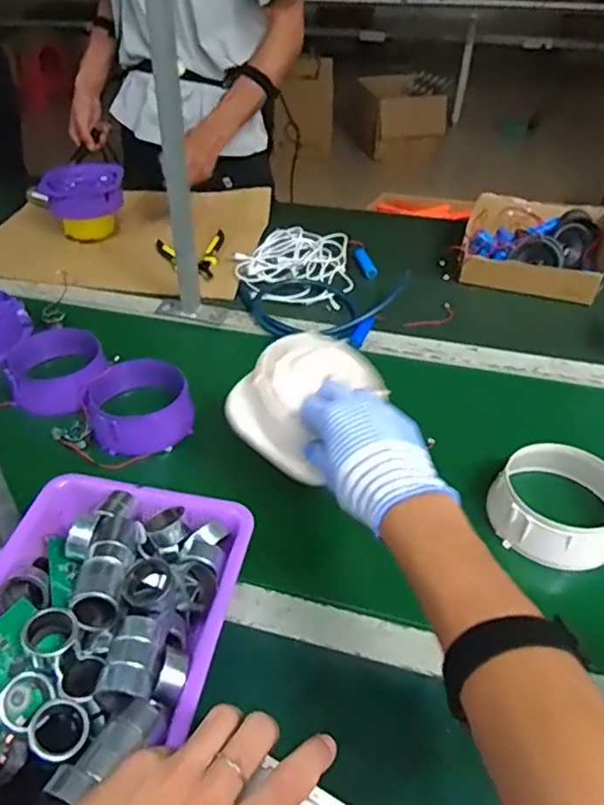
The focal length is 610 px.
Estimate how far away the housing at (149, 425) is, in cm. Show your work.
Edge pixels: (84, 408), (194, 408)
Physical span ≈ 13.2 cm
Span in pixels = 194 - 84 = 110 px
Depth = focal length * physical span / span in pixels = 610 * 13.2 / 110 = 73.2 cm
